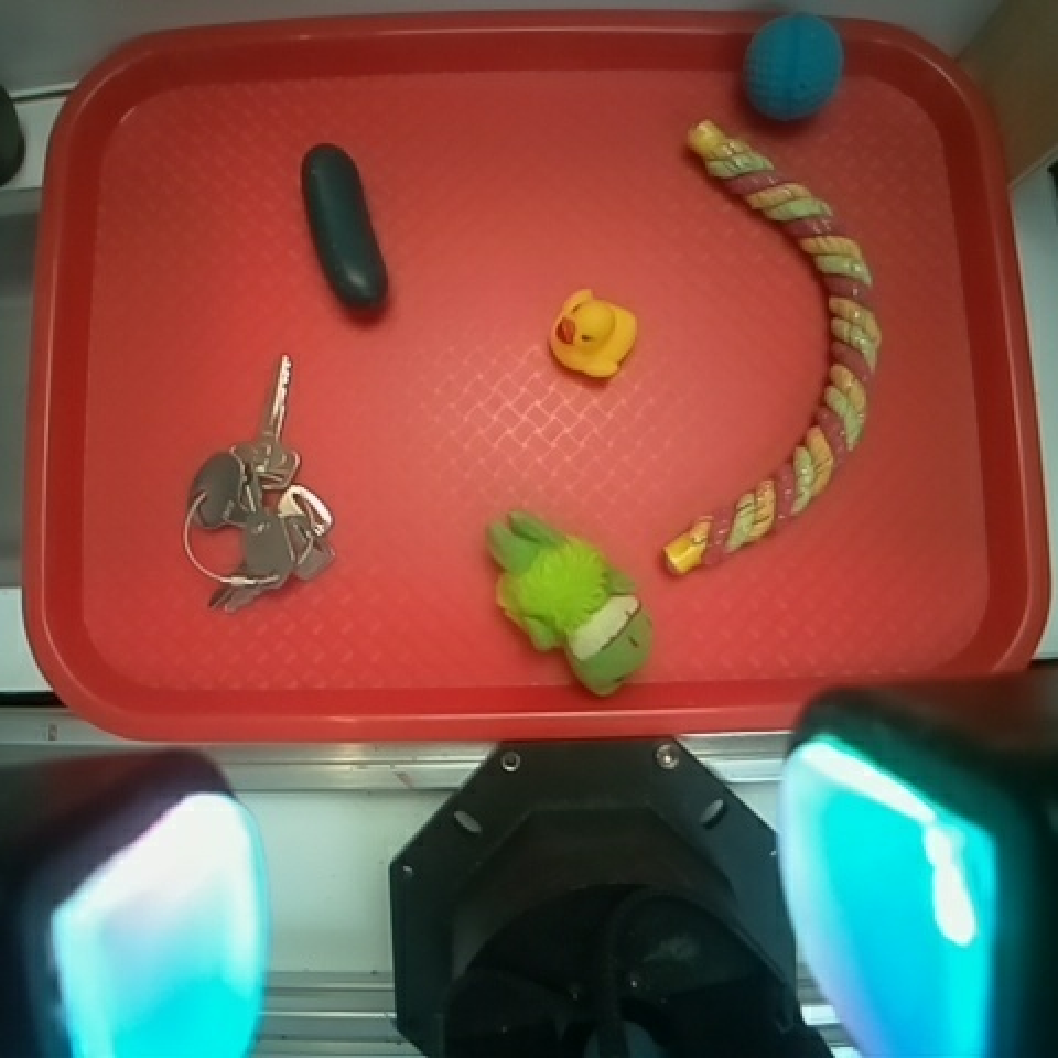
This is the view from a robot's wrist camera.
Could you tell me the width of the tuft? No need to be exact.
Answer: Approx. 0.04 meters
How far does the tuft lie from the point of view of this shot? No need to be exact.
Answer: Approx. 0.25 meters
Next: overall length of the tuft. No need to be exact.
Answer: Approx. 0.07 meters
